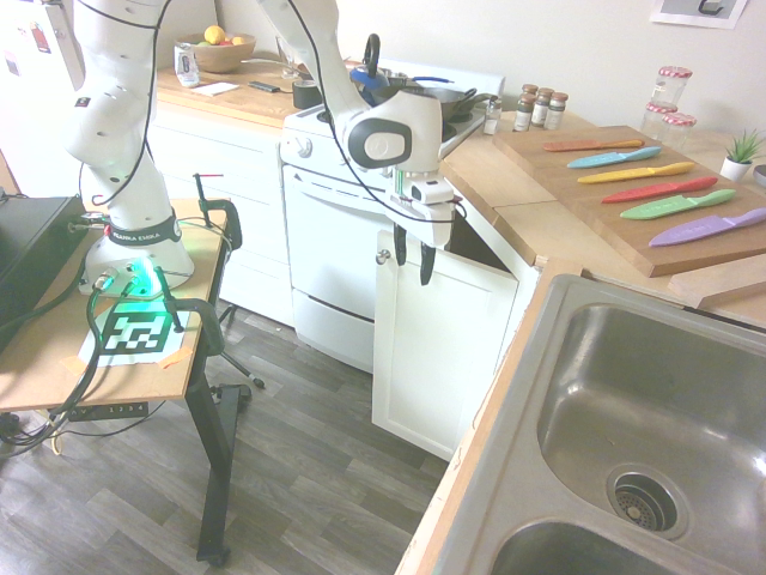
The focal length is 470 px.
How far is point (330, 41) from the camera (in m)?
0.750
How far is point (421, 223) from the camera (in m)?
0.874
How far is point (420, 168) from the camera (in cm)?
84.0
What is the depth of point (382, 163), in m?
0.805
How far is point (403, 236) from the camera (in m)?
0.983
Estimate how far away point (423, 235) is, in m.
0.880
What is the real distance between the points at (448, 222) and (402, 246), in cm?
16.8
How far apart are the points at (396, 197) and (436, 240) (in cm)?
15.3
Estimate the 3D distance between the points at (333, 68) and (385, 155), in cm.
18.4
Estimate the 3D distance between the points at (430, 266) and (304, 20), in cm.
47.1
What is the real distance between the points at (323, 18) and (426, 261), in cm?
44.6
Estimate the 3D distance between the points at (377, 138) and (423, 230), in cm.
18.9
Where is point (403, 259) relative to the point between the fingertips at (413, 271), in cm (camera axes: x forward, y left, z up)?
2.6, 1.9, 2.7
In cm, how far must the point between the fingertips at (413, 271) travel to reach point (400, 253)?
4.9
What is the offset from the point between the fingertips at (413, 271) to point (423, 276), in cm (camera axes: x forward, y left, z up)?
-4.8, -1.6, -1.1
